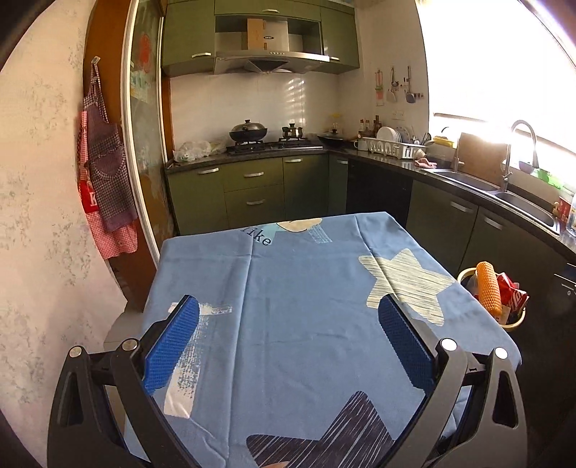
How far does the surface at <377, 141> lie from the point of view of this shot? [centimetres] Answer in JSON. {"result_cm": 142.9}
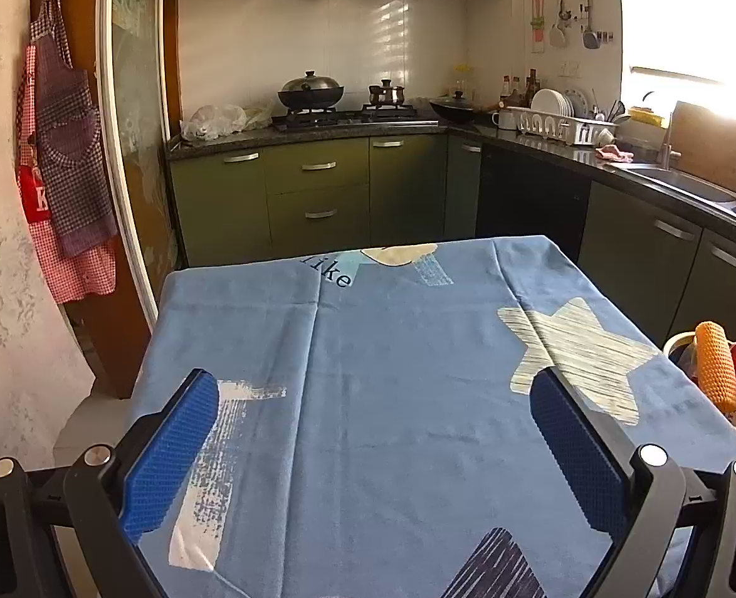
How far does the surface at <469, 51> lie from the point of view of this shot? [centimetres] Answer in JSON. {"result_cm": 194.0}
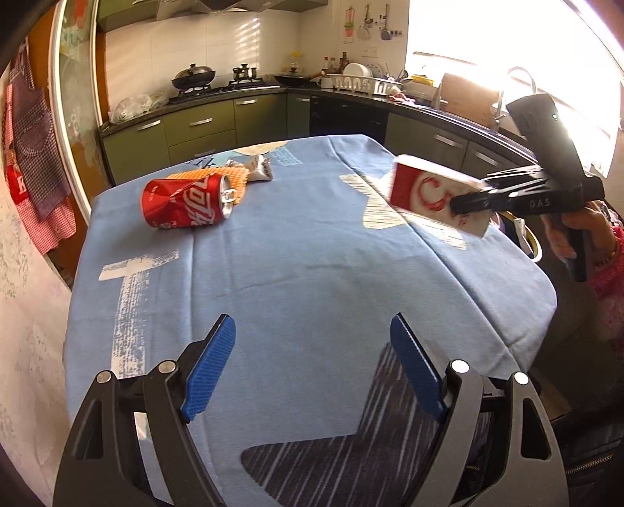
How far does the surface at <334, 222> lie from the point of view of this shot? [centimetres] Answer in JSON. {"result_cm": 28.8}
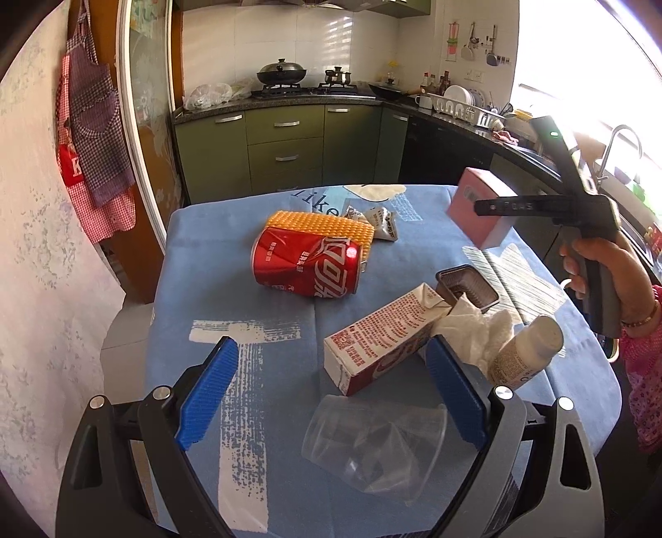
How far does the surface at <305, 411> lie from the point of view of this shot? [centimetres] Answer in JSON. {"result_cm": 18.9}
